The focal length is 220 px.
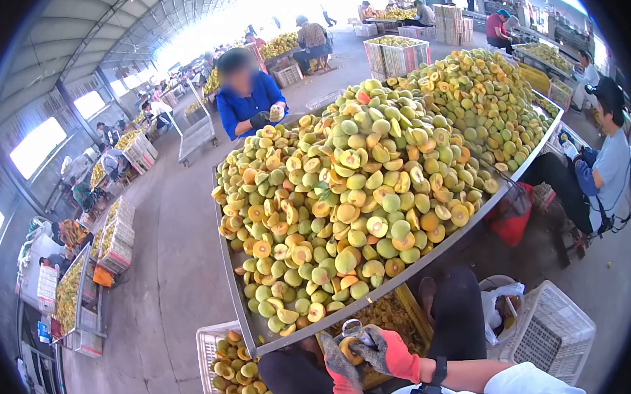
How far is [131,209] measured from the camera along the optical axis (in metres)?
2.119

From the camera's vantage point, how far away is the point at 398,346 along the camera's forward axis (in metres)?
0.304

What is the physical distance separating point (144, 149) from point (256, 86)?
2626 mm

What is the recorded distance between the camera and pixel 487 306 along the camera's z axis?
0.478 meters

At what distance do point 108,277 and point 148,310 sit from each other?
0.818 meters

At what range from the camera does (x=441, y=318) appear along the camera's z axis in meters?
0.419

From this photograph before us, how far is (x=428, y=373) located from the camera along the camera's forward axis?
0.254 m

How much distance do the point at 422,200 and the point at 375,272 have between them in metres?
0.245

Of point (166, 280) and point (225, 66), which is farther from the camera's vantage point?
point (166, 280)

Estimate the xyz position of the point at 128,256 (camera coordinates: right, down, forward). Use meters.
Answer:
(-1.866, 0.560, 1.562)

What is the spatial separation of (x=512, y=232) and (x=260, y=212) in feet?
4.294

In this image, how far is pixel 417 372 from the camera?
0.857 ft

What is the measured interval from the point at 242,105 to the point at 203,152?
55.34 inches

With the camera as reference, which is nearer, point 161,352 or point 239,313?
point 239,313

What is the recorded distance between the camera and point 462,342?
0.326 m

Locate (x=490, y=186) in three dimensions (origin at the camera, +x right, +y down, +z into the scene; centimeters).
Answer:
(64.2, -4.9, 62.5)

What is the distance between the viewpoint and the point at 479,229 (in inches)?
33.71

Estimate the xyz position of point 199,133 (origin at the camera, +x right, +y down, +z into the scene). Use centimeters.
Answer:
(-153.3, -86.3, 256.2)

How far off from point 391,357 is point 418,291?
0.672 m

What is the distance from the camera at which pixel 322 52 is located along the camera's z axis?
2753 mm

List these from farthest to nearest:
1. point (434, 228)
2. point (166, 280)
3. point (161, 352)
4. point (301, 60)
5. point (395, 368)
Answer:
point (301, 60), point (166, 280), point (161, 352), point (434, 228), point (395, 368)

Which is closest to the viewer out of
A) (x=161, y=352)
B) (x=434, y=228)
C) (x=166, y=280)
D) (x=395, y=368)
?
(x=395, y=368)

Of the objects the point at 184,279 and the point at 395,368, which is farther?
the point at 184,279
